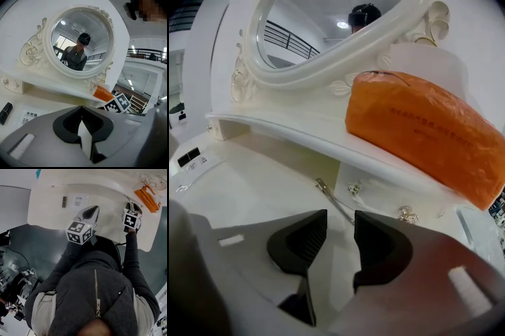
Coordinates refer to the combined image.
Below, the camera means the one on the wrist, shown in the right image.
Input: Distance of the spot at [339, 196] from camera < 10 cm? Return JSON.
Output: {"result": false}
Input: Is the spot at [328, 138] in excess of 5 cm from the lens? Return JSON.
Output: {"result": true}
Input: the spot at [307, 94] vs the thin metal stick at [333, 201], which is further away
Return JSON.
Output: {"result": "spot at [307, 94]"}
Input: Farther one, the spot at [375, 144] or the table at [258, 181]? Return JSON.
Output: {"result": "table at [258, 181]"}
